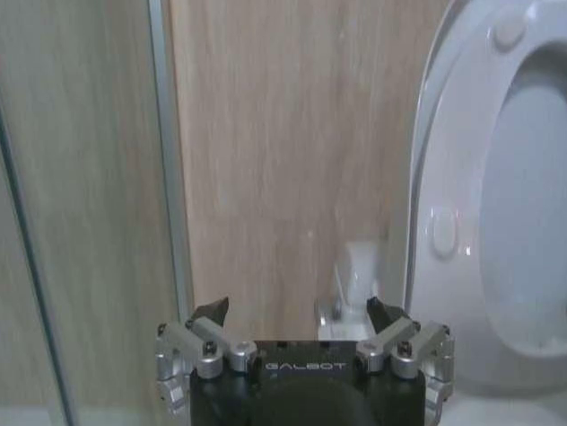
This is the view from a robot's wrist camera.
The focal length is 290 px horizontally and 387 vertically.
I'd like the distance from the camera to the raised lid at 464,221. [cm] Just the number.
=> 36.2
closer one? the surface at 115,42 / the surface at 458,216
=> surface at 458,216
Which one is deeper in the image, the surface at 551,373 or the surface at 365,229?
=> surface at 365,229
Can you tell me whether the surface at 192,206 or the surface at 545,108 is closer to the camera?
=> surface at 545,108
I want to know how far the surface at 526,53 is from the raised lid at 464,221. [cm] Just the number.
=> 17.5
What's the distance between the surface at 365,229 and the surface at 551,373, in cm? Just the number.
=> 35.8
